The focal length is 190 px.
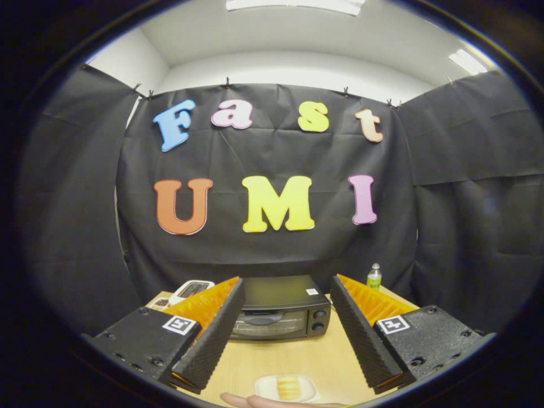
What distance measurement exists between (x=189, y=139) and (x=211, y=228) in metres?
0.583

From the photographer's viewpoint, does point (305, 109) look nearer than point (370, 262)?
No

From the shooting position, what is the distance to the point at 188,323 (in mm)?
65

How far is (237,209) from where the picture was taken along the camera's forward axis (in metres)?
0.869

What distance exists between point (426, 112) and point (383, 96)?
1.563 ft

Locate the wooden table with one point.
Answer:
[290,356]

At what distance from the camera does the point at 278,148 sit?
97.2 centimetres

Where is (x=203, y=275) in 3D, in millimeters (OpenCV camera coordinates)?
(-337, 386, 785)

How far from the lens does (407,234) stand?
913 millimetres

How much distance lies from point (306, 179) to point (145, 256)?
0.978m

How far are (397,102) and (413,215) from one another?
45.90 inches

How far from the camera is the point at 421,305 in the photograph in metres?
0.719

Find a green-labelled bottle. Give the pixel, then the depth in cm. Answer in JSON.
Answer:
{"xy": [374, 276], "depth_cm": 58.3}

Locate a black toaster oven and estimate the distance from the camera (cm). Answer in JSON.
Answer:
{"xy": [281, 309], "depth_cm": 39.7}

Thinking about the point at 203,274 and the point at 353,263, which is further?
the point at 353,263

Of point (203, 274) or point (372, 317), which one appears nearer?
point (372, 317)

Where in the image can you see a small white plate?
(285,387)

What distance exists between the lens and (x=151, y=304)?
1.892 feet

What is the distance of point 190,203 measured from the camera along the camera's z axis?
2.781 ft

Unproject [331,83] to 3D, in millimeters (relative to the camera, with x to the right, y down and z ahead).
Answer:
(431, -1098, 1097)

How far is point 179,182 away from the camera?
2.837 ft
